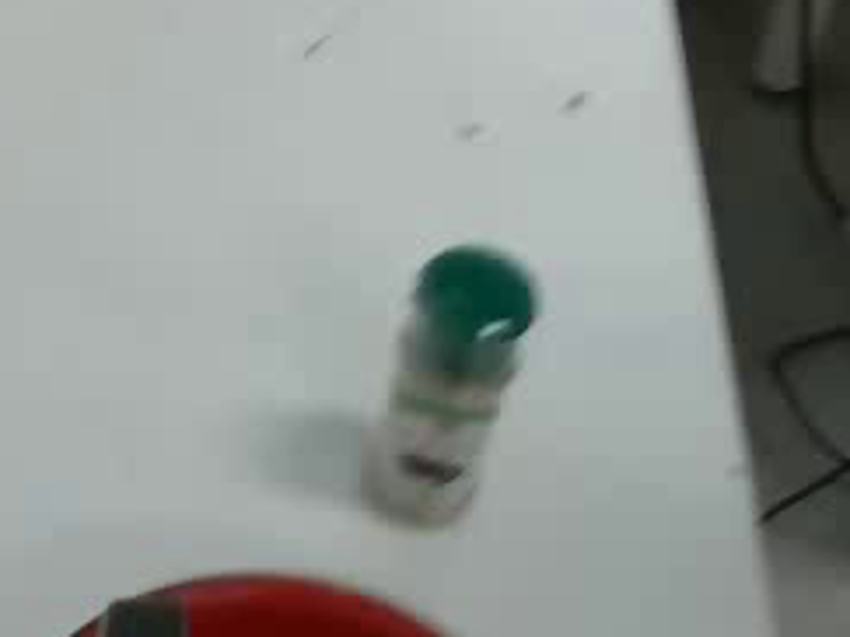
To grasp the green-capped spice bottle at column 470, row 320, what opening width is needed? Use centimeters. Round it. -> About 3 centimeters.
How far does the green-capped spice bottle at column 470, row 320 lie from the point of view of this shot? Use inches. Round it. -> About 24 inches.
